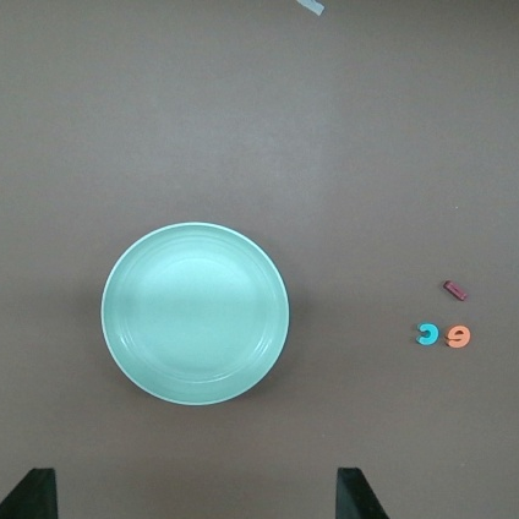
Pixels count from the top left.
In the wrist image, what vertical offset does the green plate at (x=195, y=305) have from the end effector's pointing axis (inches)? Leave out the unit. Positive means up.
0.9

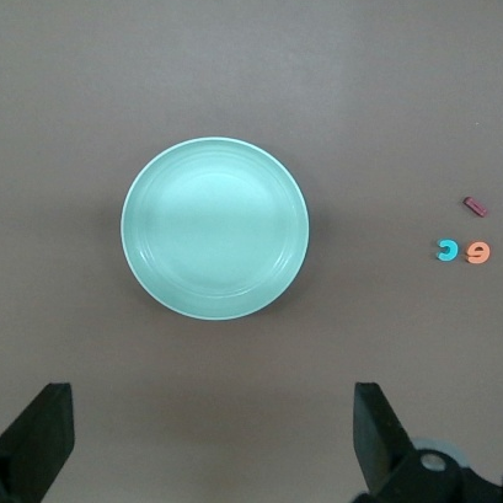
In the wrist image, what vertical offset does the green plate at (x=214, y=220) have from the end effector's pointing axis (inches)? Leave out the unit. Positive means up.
0.9

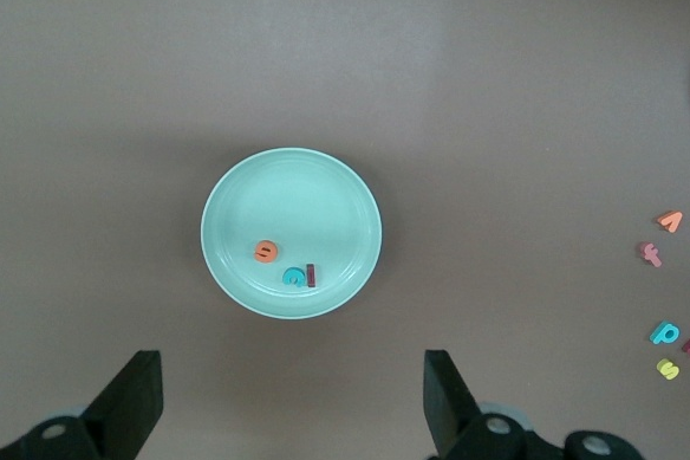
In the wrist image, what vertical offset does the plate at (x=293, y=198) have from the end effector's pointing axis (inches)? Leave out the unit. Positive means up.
0.8

